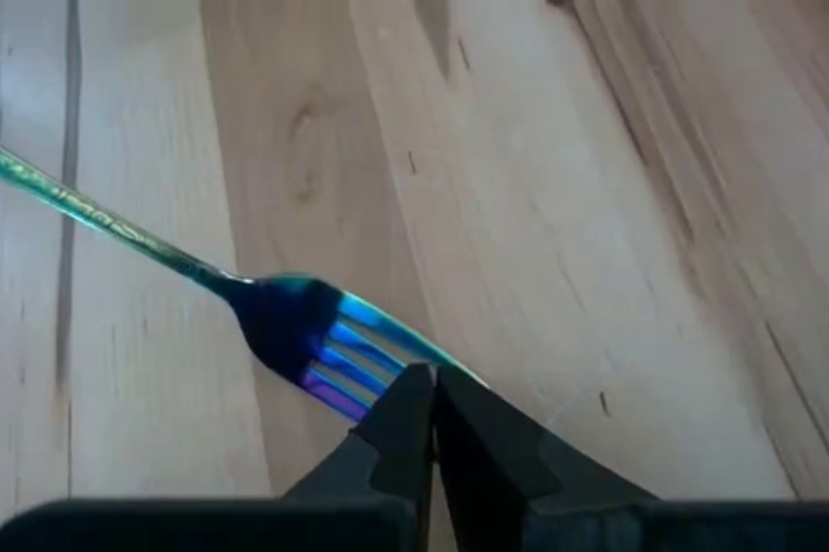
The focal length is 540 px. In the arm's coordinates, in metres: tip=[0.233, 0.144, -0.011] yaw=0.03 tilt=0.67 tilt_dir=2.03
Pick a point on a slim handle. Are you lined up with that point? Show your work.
Slim handle: at (106, 216)
Where the gripper would land, going straight down: (443, 389)
Error right in the picture: about -0.095 m
Error up in the picture: about 0.050 m
Picture right, in the arm's axes = (cos(yaw), sin(yaw)) = (cos(0.03), sin(0.03)) = (1.000, 0.030)
Picture up, in the arm's axes = (-sin(yaw), cos(yaw)) = (-0.030, 1.000)
Move = error right * picture right + error up * picture up = -0.095 * (1.000, 0.030) + 0.050 * (-0.030, 1.000) = (-0.097, 0.047) m
New position = tip + move = (0.233, 0.144) + (-0.097, 0.047) = (0.136, 0.191) m
Distance to move = sqrt((-0.097)^2 + 0.047^2) = 0.108 m
Lined up (within 0.02 m)? 0.108 >= 0.02, so no
